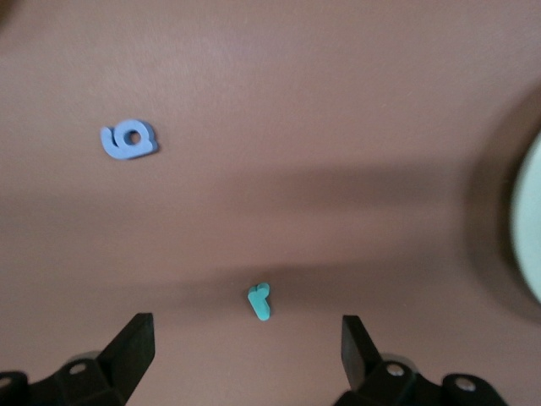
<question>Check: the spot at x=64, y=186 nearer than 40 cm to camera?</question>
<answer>Yes</answer>
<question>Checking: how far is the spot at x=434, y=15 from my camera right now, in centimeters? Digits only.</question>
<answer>20.3</answer>
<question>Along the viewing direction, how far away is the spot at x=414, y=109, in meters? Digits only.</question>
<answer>0.216</answer>
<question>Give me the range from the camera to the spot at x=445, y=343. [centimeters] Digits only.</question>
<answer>25.3</answer>
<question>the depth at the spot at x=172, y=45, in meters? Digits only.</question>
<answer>0.211</answer>
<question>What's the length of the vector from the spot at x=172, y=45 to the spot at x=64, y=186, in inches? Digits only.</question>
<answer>4.9</answer>
